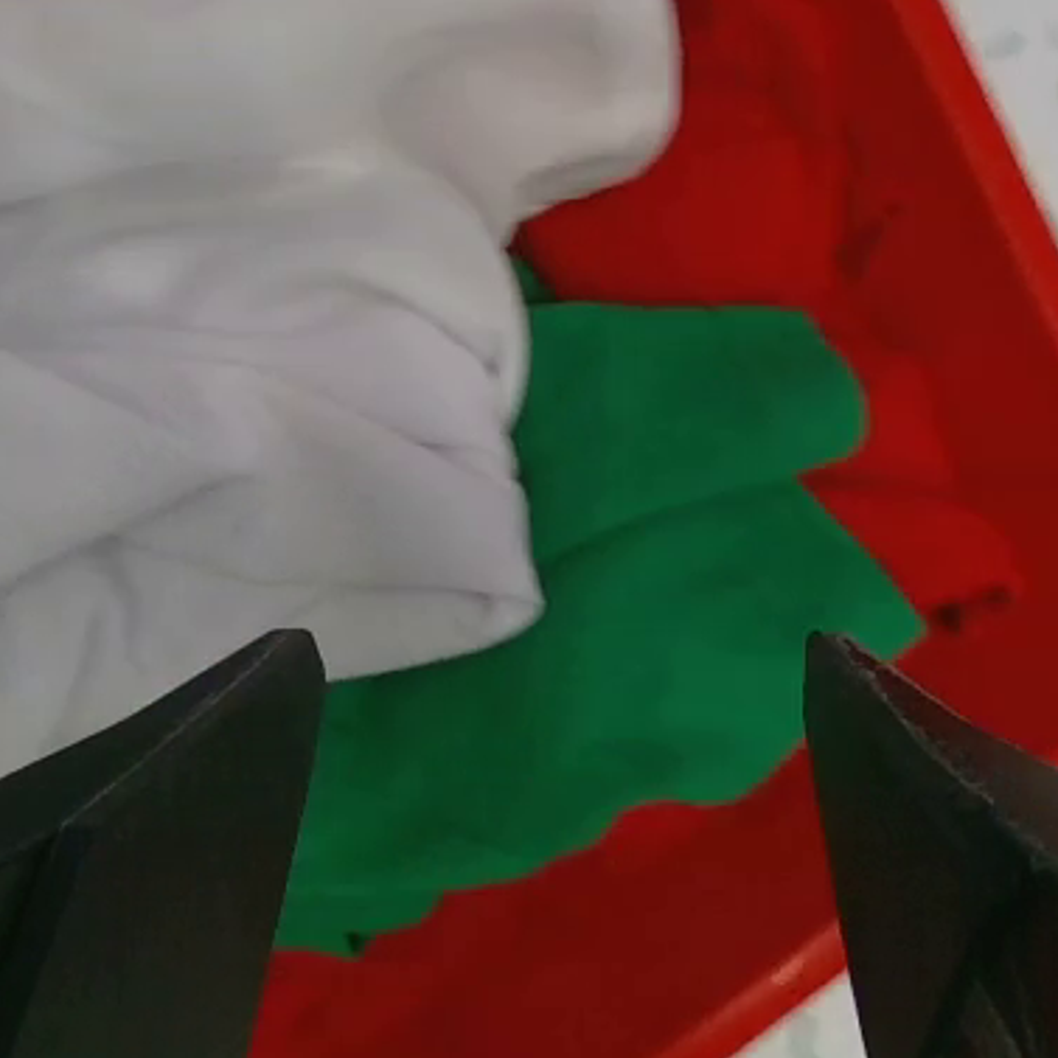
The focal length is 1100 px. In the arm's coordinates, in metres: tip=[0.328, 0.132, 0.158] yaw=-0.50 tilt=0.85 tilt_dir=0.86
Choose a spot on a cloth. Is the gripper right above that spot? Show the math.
Cloth: at (124, 371)
Where the gripper would land: (500, 608)
Offset right in the picture ≈ -0.063 m
Offset up in the picture ≈ 0.041 m
Picture right, in the arm's axes = (cos(yaw), sin(yaw)) = (cos(-0.50), sin(-0.50)) = (0.878, -0.479)
Picture up, in the arm's axes = (-sin(yaw), cos(yaw)) = (0.479, 0.878)
Move = offset right * picture right + offset up * picture up = -0.063 * (0.878, -0.479) + 0.041 * (0.479, 0.878) = (-0.036, 0.066) m
Goal = tip + move = (0.328, 0.132) + (-0.036, 0.066) = (0.292, 0.198) m
Distance to move = sqrt((-0.036)^2 + 0.066^2) = 0.075 m
Lined up (within 0.02 m)? 0.075 >= 0.02, so no
